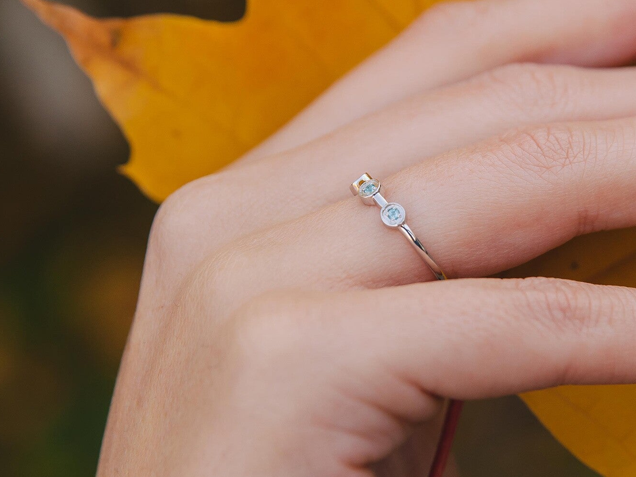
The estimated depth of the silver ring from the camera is 5.2 inches.
